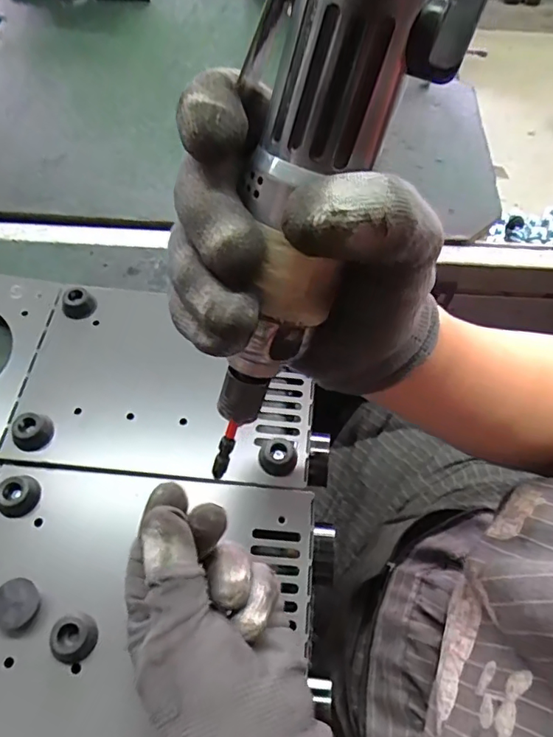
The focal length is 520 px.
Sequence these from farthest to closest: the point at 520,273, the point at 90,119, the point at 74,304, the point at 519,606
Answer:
the point at 90,119 > the point at 520,273 > the point at 74,304 > the point at 519,606

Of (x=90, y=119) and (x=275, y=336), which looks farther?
(x=90, y=119)

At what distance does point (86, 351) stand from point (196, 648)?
24.3 centimetres

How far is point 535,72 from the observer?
0.771m

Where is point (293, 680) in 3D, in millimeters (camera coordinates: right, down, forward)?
(8, 143, 239)

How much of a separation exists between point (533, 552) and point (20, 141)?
566 millimetres

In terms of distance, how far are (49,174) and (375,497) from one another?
1.530ft

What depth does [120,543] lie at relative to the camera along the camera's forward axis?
322 mm

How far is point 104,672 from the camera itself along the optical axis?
28.4 cm

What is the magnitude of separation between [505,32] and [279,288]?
0.889 meters

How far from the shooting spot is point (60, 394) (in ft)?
1.216

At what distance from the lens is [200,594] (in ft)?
0.751

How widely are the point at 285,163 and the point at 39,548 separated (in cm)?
27.6

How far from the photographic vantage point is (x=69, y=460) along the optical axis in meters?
0.345

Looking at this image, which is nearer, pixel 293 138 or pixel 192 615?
pixel 293 138

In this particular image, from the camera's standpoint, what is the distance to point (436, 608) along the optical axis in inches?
14.36

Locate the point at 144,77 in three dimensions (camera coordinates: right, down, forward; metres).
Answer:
(-0.148, -0.325, 0.583)

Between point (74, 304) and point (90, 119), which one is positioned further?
point (90, 119)

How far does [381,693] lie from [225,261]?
0.331m

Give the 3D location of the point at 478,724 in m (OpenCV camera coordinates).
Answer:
(0.094, 0.166, 0.242)

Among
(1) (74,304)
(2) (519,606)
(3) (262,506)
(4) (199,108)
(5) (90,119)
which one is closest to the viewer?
(4) (199,108)

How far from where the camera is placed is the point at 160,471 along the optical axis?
0.344 m

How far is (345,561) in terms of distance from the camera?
555 mm
